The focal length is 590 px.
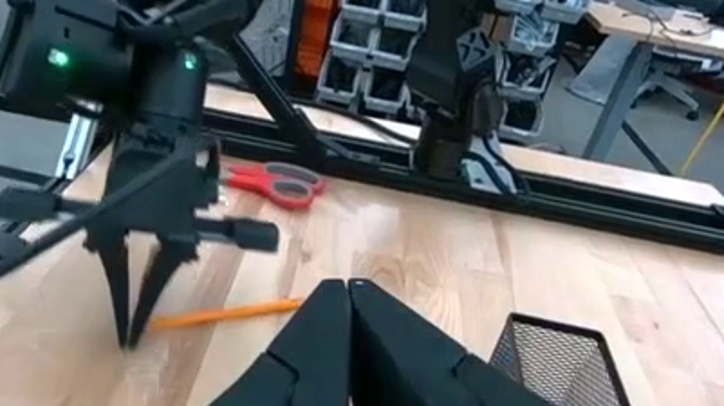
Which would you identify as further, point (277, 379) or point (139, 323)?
point (139, 323)

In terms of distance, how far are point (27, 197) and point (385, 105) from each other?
199.6 centimetres

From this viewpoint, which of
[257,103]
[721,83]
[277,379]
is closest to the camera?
[277,379]

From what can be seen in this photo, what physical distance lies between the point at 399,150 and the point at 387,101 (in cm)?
164.1

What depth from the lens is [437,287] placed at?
20.28 inches

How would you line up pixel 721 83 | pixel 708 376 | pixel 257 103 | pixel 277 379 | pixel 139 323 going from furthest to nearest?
pixel 721 83 → pixel 257 103 → pixel 708 376 → pixel 139 323 → pixel 277 379

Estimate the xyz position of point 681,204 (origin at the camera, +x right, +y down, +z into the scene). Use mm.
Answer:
(359, 2, 714)

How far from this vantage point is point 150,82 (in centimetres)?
36.2

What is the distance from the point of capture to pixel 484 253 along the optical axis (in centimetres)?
57.8

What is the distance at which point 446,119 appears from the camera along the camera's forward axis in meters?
0.63

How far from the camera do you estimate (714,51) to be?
6.664 feet

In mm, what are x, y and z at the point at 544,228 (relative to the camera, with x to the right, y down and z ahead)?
(188, 26, 642)

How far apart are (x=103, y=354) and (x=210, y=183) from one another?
0.14 meters

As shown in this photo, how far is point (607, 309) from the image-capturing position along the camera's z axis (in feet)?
1.78

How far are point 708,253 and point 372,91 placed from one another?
1.73 metres

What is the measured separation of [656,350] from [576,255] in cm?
12.6

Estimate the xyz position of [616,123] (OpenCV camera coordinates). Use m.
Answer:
(1.038, -0.329, 2.564)

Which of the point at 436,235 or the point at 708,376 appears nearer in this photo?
the point at 708,376

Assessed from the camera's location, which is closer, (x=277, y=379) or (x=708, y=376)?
(x=277, y=379)

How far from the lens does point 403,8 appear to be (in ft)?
6.96

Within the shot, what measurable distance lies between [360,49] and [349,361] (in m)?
2.20

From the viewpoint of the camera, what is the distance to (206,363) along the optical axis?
0.39 m

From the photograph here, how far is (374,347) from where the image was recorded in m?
0.08
